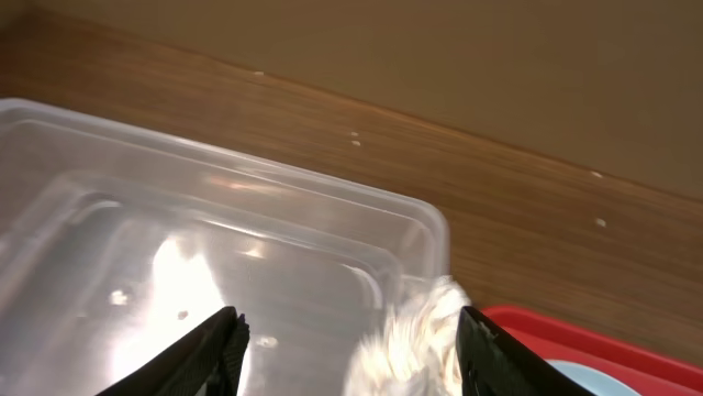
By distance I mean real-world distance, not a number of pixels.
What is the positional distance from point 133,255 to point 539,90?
0.376m

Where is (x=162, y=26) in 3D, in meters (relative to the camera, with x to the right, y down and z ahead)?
(-0.213, -0.192, 0.395)

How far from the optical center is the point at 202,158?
0.244m

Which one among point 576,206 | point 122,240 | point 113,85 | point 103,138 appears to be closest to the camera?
point 103,138

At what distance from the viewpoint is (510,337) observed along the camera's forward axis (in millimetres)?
74

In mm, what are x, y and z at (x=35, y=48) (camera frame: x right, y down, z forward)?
(-365, -173, 407)

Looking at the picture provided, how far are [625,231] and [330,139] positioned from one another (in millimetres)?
299

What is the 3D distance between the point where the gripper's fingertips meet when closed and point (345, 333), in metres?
0.191

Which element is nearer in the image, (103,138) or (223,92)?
(103,138)

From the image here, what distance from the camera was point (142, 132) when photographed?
241 millimetres

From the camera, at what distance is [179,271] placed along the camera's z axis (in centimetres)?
29.1

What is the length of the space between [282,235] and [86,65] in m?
0.317

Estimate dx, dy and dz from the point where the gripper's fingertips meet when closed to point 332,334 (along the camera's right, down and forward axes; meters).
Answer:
(-0.014, 0.070, 0.177)

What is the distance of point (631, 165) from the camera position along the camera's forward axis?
0.346 meters

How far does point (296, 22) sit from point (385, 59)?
90mm

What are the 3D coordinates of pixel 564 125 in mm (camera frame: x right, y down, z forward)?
(200, -69, 334)

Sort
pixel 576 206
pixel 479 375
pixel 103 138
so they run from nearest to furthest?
pixel 479 375 < pixel 103 138 < pixel 576 206

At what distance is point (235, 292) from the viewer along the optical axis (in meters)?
0.284

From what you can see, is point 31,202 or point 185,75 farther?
point 185,75

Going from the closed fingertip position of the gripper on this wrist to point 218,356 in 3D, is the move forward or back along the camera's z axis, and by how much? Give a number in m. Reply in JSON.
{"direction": "back", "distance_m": 0.018}

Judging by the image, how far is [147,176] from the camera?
29.6 centimetres

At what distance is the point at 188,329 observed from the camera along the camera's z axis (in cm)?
26.9

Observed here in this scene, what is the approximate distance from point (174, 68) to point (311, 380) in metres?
0.362

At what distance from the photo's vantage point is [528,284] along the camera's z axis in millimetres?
304

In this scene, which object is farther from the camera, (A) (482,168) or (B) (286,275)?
(A) (482,168)

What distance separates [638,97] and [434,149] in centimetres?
17.3

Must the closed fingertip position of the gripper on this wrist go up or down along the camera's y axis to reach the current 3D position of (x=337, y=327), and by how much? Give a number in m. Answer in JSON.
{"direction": "down", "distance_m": 0.065}
